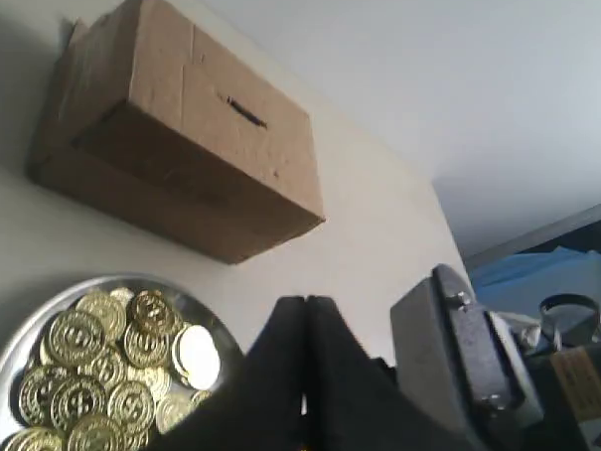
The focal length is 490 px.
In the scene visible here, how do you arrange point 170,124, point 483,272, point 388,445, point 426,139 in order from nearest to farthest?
point 388,445, point 170,124, point 426,139, point 483,272

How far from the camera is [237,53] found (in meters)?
0.65

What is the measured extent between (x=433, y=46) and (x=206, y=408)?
77.7 centimetres

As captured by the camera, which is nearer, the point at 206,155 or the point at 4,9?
the point at 206,155

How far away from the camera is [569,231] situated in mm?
1254

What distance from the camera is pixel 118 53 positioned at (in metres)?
0.31

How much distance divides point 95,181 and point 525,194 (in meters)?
1.08

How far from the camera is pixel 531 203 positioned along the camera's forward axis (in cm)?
120.8

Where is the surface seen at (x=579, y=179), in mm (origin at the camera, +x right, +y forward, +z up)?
(653, 1145, 109)

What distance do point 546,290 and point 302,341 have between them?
151.3 centimetres

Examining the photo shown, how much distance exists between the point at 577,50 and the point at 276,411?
0.91 m

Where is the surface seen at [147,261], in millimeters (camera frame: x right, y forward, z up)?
(-114, 369, -27)

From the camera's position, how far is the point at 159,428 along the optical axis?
0.31 meters

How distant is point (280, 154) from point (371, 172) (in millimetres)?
465

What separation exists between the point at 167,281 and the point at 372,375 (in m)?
0.28

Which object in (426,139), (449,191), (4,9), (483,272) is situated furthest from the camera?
(483,272)

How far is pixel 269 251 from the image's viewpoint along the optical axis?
49.8 cm

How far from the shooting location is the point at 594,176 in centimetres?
114.4

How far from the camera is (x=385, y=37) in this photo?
725 millimetres

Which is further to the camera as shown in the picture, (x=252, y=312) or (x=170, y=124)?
(x=252, y=312)

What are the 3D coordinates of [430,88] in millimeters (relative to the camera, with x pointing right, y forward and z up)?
(224, 832, 235)

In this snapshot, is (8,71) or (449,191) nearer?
(8,71)

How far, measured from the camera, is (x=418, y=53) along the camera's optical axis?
0.76m
